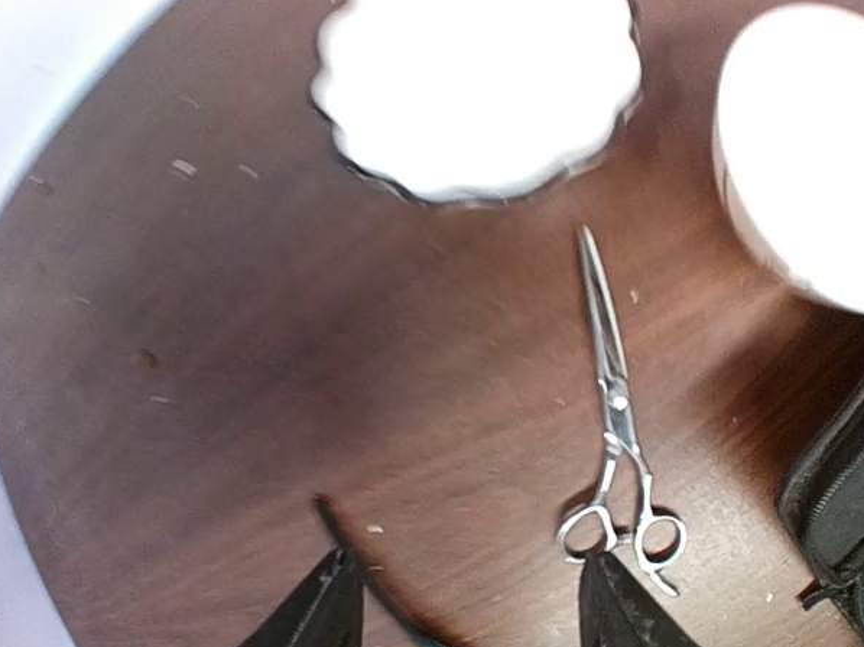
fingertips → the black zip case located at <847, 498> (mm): 161
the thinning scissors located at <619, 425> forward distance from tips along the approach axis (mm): 101
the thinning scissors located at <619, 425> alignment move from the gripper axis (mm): right by 63, down by 34
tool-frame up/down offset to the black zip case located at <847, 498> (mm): down by 36
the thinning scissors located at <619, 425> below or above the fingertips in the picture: above
